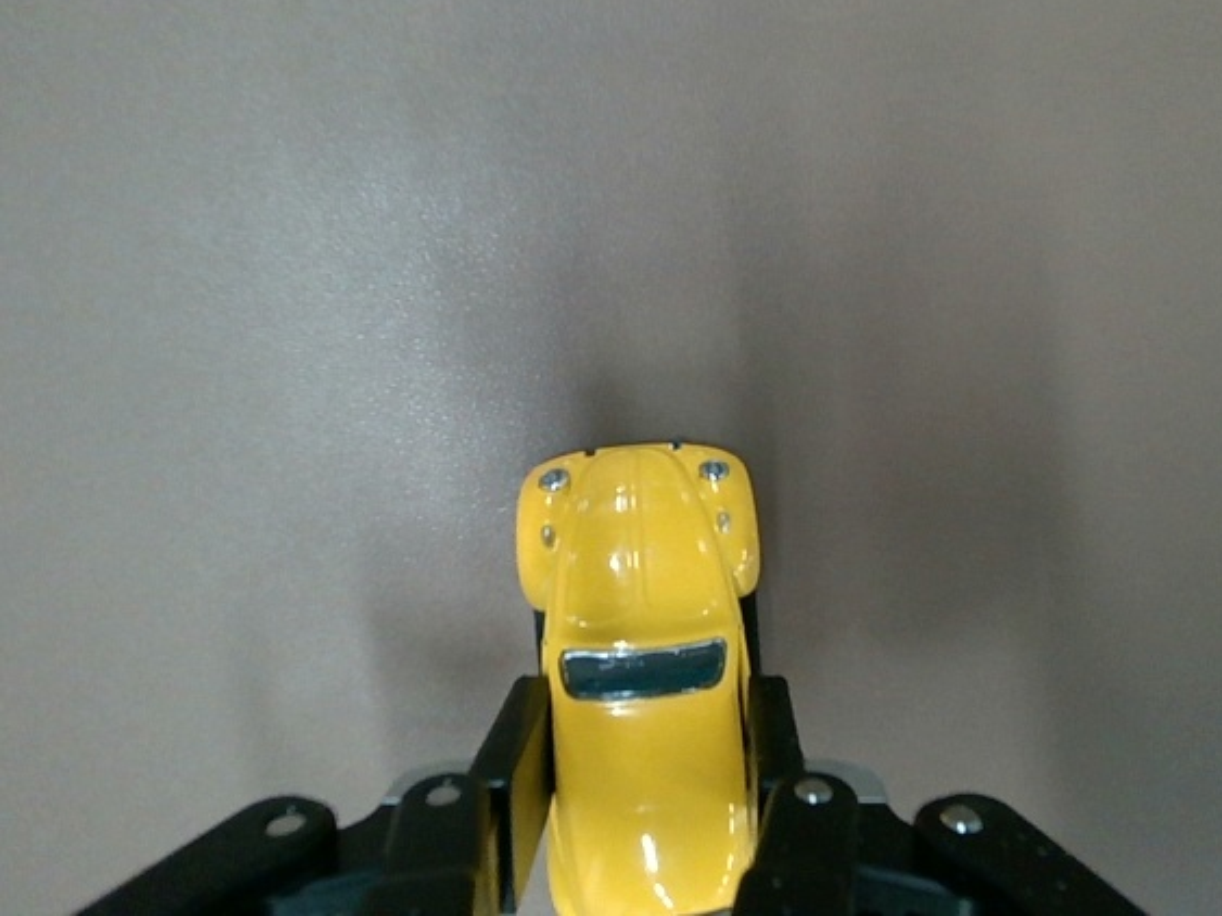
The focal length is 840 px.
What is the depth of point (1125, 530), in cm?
19.2
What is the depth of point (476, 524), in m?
0.177
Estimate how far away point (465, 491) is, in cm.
17.7
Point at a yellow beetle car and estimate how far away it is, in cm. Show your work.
Location: (639, 558)
Edge pixels: (550, 686), (747, 674)
Apparent size = √((747 − 550)² + (686 − 674)²) = 197 px
Real size ≈ 3.5 cm
Distance from the camera = focal length × real size ÷ apparent size = 840 × 3.5 ÷ 197 = 14.9 cm
